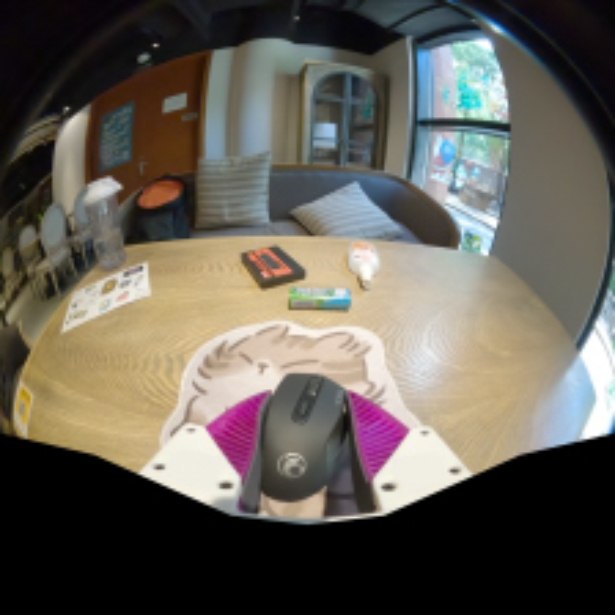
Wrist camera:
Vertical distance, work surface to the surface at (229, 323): 0.0 inches
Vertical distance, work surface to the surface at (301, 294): 0.6 inches
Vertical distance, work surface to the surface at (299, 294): 0.6 inches
